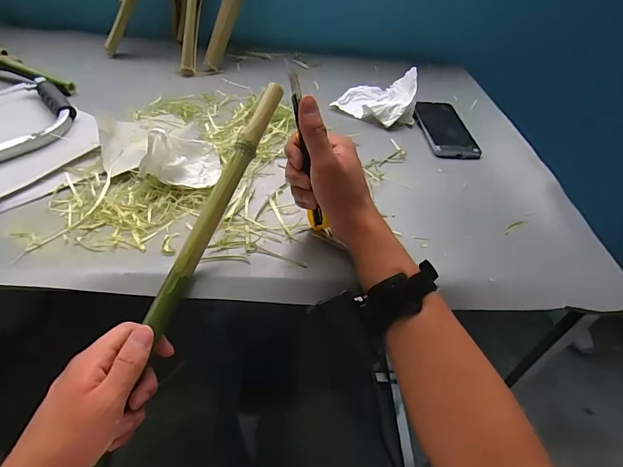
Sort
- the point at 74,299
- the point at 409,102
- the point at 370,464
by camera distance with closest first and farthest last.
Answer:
1. the point at 370,464
2. the point at 409,102
3. the point at 74,299

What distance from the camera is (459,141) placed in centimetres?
61.7

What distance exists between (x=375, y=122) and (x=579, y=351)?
4.159ft

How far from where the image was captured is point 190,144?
51.1 centimetres

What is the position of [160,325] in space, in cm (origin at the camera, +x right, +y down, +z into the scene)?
(-13.5, 8.3, 35.8)

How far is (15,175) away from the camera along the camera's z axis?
50.3 cm

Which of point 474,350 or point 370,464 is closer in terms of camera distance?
point 474,350

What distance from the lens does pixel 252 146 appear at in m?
0.405

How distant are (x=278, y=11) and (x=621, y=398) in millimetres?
1575

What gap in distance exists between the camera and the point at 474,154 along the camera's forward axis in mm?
614

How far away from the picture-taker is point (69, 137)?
1.815 ft

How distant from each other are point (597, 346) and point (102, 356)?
1644 mm

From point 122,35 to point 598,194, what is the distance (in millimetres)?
1832

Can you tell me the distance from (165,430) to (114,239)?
263 mm

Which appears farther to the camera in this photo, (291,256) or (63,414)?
(291,256)

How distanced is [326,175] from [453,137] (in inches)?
13.47

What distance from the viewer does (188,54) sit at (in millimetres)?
720

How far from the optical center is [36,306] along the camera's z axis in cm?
114.2

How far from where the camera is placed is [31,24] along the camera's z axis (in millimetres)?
749

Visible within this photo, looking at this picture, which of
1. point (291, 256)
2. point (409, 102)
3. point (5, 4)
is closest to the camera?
point (291, 256)

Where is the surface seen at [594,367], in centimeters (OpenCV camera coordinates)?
(98.5, 46.8, 139.2)

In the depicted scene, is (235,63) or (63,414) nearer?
(63,414)

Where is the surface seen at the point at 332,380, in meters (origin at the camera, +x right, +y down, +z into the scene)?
(0.030, 0.203, 0.550)
